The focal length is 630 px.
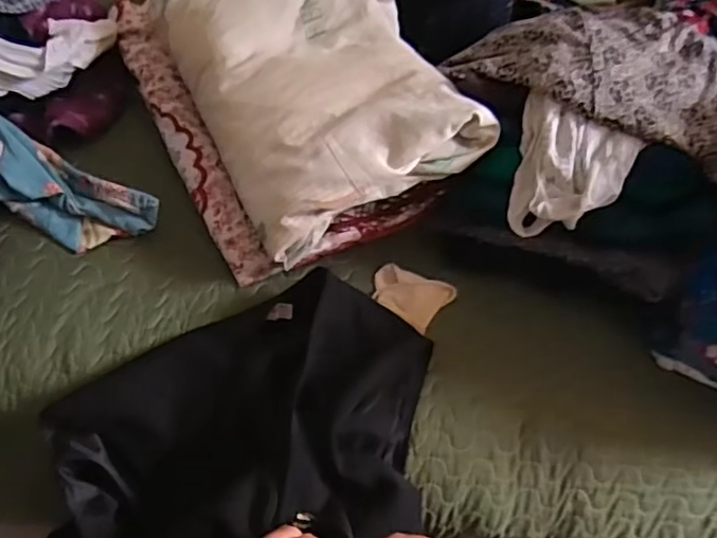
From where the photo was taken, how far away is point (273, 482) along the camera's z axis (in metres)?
0.505

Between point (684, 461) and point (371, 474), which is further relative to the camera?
point (684, 461)

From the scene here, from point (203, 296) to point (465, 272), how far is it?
288 mm

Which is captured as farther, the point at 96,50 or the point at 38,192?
the point at 96,50

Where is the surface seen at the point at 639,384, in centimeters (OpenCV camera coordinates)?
(28.1, 12.1, 66.4)

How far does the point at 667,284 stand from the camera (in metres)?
0.647

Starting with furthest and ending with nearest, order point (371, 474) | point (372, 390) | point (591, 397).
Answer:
point (591, 397), point (372, 390), point (371, 474)

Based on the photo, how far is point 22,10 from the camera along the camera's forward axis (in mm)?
779

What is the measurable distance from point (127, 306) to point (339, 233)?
0.759 ft

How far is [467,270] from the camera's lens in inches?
28.50

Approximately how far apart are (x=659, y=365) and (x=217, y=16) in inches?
23.42

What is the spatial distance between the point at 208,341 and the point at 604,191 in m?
0.387

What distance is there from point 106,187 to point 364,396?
351 millimetres

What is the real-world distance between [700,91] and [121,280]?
59.4 cm

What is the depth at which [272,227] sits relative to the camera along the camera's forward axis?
61.4cm

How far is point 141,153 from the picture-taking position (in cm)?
74.5

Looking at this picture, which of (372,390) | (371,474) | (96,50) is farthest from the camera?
(96,50)

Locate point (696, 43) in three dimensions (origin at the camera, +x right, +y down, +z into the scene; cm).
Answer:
(32.5, -21.4, 68.8)

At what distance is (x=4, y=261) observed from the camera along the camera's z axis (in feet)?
2.097

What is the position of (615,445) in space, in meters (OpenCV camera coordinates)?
(0.243, 0.171, 0.618)

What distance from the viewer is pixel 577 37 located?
0.672m

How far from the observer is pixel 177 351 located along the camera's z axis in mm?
575

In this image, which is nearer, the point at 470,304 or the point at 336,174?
the point at 336,174
